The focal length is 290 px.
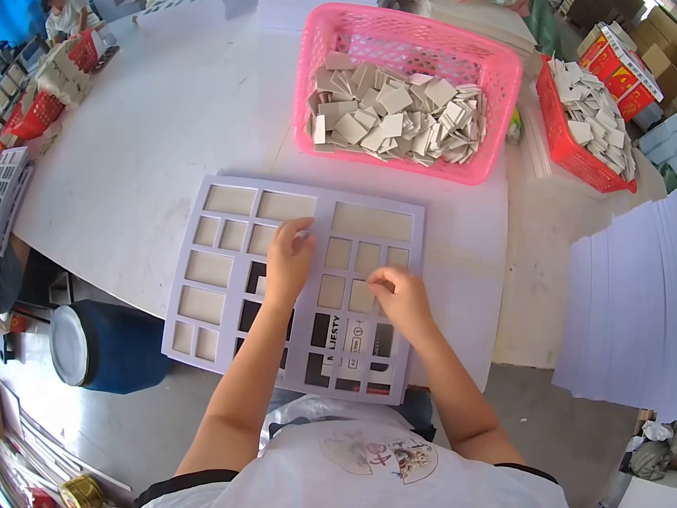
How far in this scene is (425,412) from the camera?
1.577 ft

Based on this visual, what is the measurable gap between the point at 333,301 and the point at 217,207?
27.4 centimetres

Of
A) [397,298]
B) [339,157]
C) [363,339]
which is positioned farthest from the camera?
[339,157]

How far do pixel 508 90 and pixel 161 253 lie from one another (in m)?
0.75

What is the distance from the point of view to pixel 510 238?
564 mm

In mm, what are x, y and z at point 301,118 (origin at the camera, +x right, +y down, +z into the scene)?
(-69, -248, 483)

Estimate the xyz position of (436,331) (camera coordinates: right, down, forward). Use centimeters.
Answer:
(13.6, 10.8, 37.5)

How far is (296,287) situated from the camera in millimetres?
403

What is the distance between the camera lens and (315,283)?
1.535 ft

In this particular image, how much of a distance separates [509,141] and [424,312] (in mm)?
532

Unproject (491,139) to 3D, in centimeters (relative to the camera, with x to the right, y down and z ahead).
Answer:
(29.7, -22.8, 47.5)

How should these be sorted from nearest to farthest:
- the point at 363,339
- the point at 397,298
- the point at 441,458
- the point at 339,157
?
1. the point at 441,458
2. the point at 397,298
3. the point at 363,339
4. the point at 339,157

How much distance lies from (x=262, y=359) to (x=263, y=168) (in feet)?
1.23

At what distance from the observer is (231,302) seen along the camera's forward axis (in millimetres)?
454

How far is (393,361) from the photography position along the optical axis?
1.445 feet

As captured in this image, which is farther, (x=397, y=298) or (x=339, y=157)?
(x=339, y=157)

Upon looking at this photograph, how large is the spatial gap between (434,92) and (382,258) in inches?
13.41

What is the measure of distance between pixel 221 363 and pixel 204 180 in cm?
34.6

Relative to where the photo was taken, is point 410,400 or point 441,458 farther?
point 410,400

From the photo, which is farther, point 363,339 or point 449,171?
point 449,171

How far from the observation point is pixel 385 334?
0.45 meters

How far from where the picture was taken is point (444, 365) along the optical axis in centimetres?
35.0

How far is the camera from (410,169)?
505 mm
